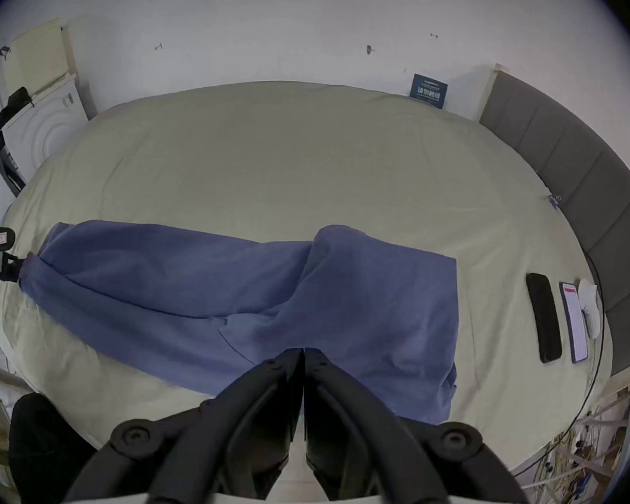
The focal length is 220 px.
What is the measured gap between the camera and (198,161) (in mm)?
333

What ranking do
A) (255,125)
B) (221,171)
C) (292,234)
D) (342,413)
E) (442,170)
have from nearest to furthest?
(342,413) → (292,234) → (221,171) → (442,170) → (255,125)

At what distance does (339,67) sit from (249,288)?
993 millimetres

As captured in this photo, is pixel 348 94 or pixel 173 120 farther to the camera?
pixel 348 94

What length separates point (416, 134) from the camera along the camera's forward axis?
1.534 ft

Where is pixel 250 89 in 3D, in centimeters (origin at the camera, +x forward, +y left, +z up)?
(64.6, 22.8, 59.9)

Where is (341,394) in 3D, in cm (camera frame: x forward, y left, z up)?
(6.5, -0.9, -4.8)

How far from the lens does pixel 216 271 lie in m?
0.202

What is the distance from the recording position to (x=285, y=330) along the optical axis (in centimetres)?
17.5

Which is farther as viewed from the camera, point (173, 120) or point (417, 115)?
point (417, 115)

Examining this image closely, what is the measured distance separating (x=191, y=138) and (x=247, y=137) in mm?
134

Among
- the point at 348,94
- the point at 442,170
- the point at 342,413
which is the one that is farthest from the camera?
the point at 348,94

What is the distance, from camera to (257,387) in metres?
0.066

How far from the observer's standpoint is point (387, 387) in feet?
0.489

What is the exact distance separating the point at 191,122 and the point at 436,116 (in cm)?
78.2

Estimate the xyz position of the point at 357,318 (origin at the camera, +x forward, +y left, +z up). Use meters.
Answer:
(0.175, -0.036, -0.055)

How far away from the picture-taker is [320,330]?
0.569 ft

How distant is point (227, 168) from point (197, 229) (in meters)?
0.131

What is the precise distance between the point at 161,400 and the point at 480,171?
0.672 m

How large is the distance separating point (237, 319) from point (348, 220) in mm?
177

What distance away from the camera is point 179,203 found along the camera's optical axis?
0.273 meters

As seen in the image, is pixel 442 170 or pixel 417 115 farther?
pixel 417 115

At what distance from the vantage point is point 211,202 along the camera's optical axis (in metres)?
0.278
